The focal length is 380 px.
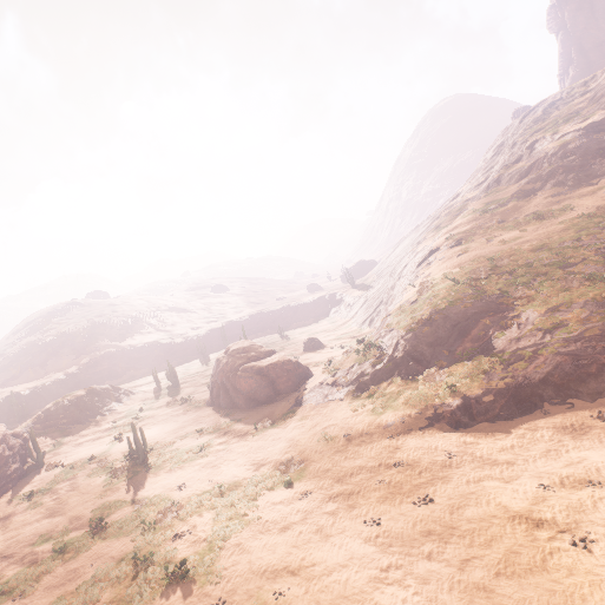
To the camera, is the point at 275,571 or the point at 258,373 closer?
the point at 275,571

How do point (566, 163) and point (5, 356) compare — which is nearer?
point (566, 163)

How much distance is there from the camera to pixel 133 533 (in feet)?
59.7

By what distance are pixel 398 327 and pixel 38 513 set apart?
2639 cm

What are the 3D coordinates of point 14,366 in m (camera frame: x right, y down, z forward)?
(-58.17, 12.91, 73.22)

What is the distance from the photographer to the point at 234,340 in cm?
7645

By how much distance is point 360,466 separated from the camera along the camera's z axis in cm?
1853

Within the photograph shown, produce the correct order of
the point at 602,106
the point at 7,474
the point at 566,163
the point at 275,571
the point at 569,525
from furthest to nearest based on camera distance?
the point at 602,106
the point at 566,163
the point at 7,474
the point at 275,571
the point at 569,525

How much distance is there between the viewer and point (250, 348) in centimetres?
3582

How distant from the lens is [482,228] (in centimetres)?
3833

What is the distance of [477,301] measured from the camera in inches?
1020

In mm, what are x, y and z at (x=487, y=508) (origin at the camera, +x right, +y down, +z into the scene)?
(6531, 7339, 13993)

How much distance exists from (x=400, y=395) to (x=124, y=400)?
126 feet

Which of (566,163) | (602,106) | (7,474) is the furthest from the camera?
(602,106)

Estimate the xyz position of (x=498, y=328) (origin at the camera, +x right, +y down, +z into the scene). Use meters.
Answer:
(11.68, 1.56, 23.44)

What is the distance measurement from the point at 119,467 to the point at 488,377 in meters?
24.5

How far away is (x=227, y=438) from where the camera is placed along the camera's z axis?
88.5ft

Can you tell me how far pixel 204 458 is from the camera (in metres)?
24.6

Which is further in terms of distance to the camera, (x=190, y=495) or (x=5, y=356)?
(x=5, y=356)

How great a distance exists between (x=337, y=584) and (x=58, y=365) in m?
75.2

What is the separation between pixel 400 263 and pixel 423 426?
36125 millimetres

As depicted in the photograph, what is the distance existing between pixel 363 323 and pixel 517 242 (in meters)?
23.7

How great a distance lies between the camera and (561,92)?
2326 inches
